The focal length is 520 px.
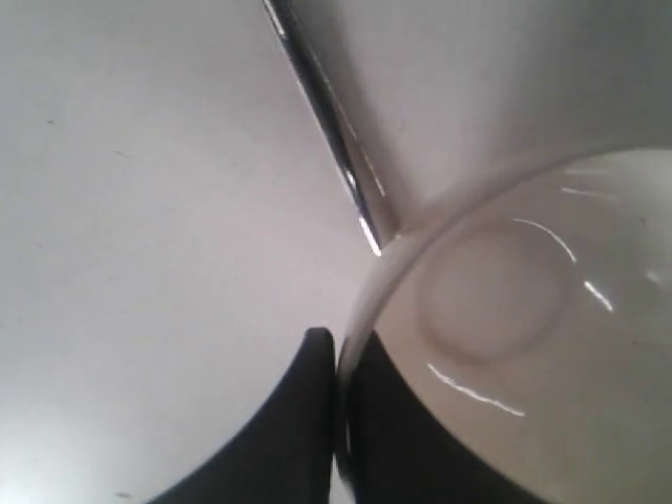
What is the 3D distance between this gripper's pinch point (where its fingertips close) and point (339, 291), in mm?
51

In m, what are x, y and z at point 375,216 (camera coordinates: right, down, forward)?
(0.013, -0.004, 0.159)

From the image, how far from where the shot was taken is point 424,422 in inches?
3.11

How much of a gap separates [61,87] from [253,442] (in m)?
0.12

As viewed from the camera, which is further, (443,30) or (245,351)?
(245,351)

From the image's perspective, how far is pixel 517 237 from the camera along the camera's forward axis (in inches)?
6.13

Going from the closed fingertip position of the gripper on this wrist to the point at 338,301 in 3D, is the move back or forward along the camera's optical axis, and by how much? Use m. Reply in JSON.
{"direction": "forward", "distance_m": 0.051}

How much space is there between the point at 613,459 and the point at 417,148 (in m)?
0.11

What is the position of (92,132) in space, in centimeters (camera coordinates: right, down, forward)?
(-7.0, -2.8, 15.2)

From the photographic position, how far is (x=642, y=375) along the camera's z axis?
0.16 m

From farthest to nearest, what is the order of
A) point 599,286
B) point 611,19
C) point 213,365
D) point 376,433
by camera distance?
1. point 213,365
2. point 599,286
3. point 611,19
4. point 376,433

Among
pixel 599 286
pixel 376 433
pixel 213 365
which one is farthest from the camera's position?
pixel 213 365

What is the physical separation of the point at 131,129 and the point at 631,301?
0.16 m

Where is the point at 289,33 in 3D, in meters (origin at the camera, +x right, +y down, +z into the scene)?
(-0.012, -0.053, 0.140)

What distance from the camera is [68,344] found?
0.584 ft

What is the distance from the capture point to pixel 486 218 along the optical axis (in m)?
0.15

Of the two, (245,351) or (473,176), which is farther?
(245,351)

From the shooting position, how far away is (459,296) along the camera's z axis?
163mm

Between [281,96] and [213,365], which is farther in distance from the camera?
[213,365]

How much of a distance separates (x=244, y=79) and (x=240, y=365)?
97mm

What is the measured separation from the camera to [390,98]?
147 millimetres

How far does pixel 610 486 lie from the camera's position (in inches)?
5.98

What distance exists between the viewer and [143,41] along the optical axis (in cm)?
14.3

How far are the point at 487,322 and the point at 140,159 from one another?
11.8 centimetres

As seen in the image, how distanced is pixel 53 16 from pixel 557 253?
0.16 meters

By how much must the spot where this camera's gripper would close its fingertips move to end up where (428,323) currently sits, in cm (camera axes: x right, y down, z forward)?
(2.9, -0.1, 4.6)

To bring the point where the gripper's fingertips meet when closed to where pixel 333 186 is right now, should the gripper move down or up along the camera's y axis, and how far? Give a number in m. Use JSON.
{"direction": "up", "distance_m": 0.045}
